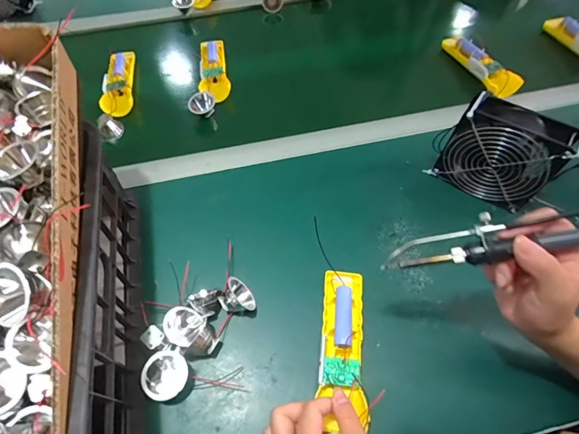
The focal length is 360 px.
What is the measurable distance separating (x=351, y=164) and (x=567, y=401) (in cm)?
35.8

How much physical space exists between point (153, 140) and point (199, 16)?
0.314 meters

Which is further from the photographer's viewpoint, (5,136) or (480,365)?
(480,365)

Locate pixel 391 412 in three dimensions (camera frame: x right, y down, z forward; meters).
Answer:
(0.104, 0.201, 0.377)

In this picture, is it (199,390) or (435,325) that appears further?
(435,325)

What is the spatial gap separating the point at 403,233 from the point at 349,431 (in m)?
0.254

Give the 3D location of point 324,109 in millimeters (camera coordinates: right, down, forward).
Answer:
(104, -325, 1098)

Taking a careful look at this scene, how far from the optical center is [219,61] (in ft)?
2.100

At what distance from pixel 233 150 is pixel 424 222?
0.292 metres

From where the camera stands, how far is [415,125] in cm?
58.2

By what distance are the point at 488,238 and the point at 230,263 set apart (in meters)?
0.285

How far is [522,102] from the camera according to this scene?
616mm

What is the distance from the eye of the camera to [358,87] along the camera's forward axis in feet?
3.233

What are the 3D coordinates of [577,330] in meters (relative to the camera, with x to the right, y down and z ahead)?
(0.246, 0.097, 0.323)

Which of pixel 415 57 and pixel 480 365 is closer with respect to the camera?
pixel 480 365

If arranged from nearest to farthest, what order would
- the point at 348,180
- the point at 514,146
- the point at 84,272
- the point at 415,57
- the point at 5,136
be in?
1. the point at 84,272
2. the point at 5,136
3. the point at 514,146
4. the point at 348,180
5. the point at 415,57

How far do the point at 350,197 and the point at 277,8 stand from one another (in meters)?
0.509

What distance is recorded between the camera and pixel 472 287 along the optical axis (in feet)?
1.416

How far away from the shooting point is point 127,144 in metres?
0.590

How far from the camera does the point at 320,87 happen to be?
1.047 meters

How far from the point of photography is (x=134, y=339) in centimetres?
38.3

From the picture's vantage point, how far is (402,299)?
0.432 meters

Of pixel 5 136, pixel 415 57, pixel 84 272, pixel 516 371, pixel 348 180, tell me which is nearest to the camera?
pixel 84 272
